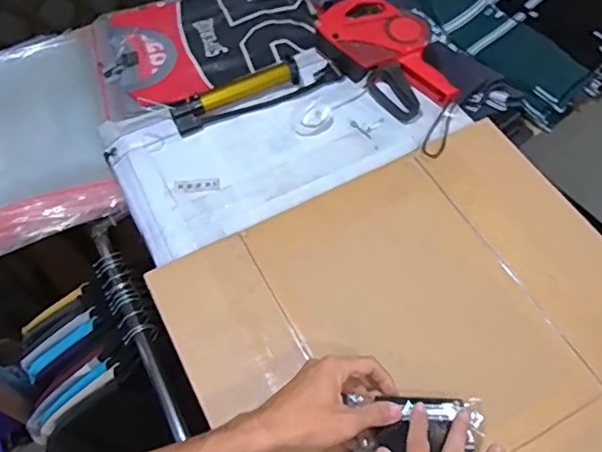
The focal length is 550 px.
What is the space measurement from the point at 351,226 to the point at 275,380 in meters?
0.215

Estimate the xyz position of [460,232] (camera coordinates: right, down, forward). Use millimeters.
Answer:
(199, 9, 705)

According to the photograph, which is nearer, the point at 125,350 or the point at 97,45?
the point at 125,350

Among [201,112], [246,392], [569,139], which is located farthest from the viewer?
[569,139]

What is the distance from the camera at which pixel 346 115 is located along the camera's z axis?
79.1 centimetres

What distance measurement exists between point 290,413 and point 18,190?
59.0 cm

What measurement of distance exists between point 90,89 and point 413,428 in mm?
736

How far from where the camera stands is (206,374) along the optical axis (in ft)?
1.921

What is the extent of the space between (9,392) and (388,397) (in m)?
0.598

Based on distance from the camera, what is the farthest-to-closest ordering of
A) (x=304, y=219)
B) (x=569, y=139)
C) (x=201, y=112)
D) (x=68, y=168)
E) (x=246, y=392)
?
(x=569, y=139) > (x=68, y=168) > (x=201, y=112) > (x=304, y=219) > (x=246, y=392)

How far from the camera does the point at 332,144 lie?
77.2 cm

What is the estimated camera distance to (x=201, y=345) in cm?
60.1

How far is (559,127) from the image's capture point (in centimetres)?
165.7

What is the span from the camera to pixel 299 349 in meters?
0.599

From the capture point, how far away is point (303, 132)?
30.59 inches

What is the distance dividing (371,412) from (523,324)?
0.778 feet

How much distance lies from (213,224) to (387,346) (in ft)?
0.849

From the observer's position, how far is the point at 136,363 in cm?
82.5

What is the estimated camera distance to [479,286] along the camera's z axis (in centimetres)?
67.7

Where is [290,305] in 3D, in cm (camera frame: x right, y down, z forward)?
(-1.3, 9.1, 63.0)

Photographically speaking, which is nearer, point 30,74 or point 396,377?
point 396,377

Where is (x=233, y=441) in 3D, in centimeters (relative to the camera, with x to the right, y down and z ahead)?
(-5.9, 18.9, 47.3)

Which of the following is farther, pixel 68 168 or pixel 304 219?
pixel 68 168
